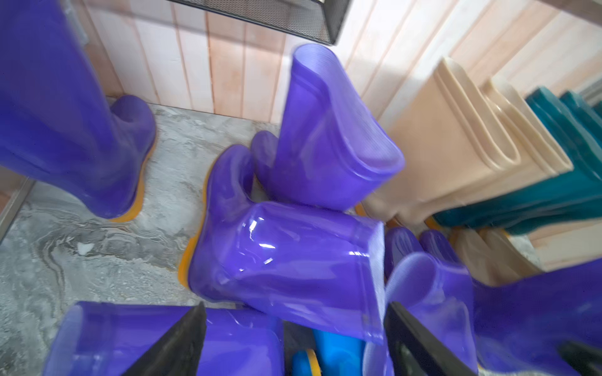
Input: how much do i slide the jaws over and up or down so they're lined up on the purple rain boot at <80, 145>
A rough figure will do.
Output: Left: 23 centimeters, up: 3 centimeters.
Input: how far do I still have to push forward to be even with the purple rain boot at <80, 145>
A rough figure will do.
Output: About 16 centimeters.
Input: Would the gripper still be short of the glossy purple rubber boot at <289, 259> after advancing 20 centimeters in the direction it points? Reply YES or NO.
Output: NO.
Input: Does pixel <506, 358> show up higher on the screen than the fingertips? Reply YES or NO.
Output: NO.
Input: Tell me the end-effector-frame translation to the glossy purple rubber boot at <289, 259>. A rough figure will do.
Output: Left: 1 centimeter, down: 8 centimeters, forward: 12 centimeters.
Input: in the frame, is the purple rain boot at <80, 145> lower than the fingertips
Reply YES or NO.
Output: NO.
